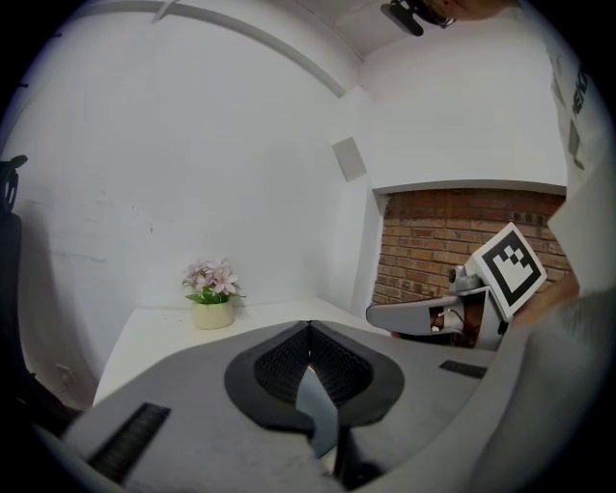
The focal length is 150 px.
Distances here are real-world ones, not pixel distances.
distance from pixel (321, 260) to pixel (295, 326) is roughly 711 mm
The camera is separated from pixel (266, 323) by 463 mm.
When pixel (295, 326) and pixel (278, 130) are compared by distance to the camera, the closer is pixel (295, 326).
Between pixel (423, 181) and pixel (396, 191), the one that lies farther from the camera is pixel (396, 191).
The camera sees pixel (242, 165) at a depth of 500 mm.
